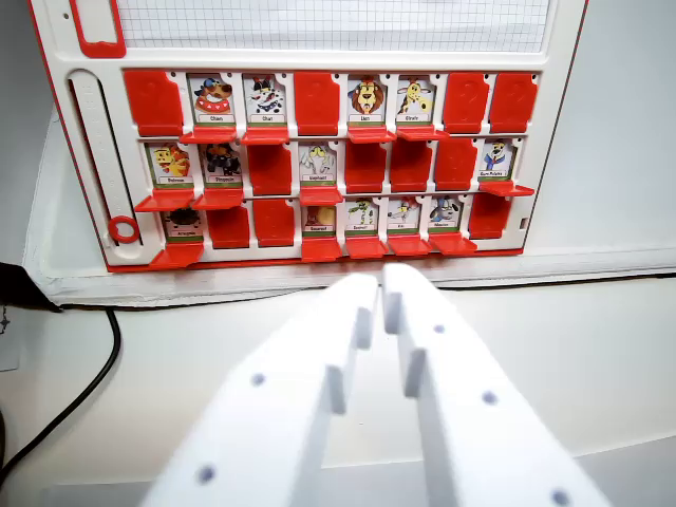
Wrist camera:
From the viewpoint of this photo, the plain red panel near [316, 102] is 9.0 in away.
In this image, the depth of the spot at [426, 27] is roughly 8.5 in.
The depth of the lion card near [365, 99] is 9.3 in.
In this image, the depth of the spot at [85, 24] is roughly 7.7 in.
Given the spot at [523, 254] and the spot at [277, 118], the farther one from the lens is the spot at [523, 254].
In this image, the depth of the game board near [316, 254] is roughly 10.1 in.
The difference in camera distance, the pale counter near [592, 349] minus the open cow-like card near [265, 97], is 2.3 in.
